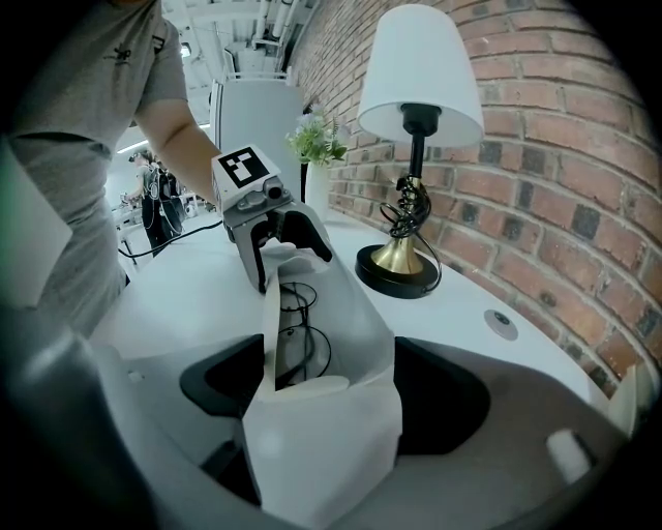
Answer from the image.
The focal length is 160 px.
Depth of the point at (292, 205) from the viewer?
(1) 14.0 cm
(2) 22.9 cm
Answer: (2)
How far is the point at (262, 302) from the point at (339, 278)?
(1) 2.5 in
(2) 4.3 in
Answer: (2)
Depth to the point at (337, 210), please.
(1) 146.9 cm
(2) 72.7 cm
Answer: (2)
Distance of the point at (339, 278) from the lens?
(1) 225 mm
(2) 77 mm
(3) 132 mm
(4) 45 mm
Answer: (1)
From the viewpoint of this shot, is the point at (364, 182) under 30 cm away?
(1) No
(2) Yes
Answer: (1)
